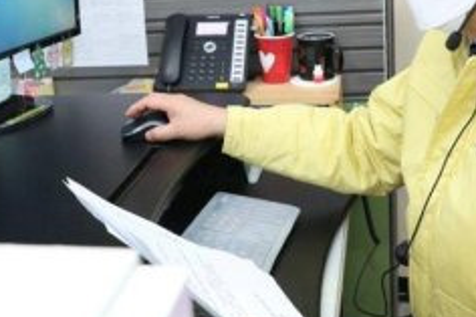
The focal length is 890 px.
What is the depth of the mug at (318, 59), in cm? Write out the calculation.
Edge pixels: (317, 31), (317, 82)
Actual size across the view ≈ 10.3 cm
Apparent size = 82 - 31 = 51 px
Distance from the camera = focal length * actual size / apparent size = 890 * 10.3 / 51 = 179.7 cm
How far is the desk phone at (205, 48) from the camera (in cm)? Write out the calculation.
Edge pixels: (160, 53), (255, 53)
Actual size across the view ≈ 19.5 cm
Apparent size = 255 - 160 = 95 px
Distance from the camera = focal length * actual size / apparent size = 890 * 19.5 / 95 = 182.7 cm
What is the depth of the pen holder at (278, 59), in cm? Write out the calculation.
Edge pixels: (275, 35), (275, 83)
Actual size across the view ≈ 9.9 cm
Apparent size = 83 - 35 = 48 px
Distance from the camera = focal length * actual size / apparent size = 890 * 9.9 / 48 = 183.6 cm
